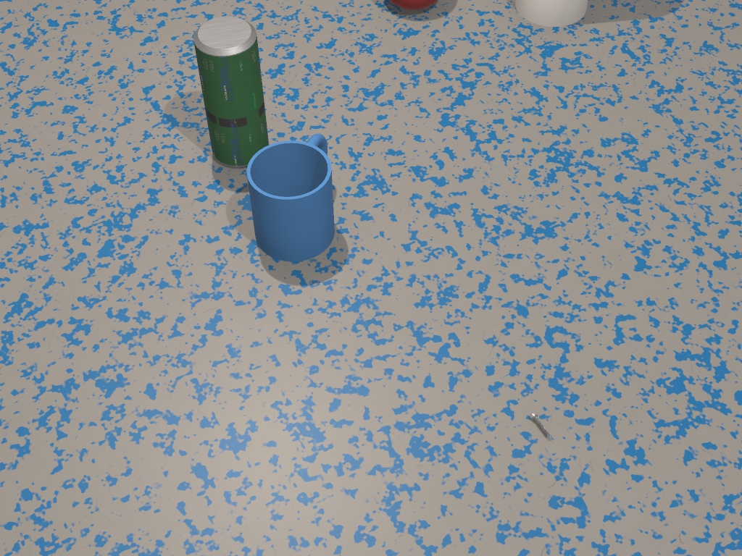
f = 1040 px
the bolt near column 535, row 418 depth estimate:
31 in
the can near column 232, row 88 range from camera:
35 in
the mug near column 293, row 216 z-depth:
33 in
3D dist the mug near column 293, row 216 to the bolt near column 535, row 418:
10 in
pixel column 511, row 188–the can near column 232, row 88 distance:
10 in
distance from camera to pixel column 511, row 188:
37 in
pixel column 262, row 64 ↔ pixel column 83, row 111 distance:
7 in
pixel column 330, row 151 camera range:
38 in
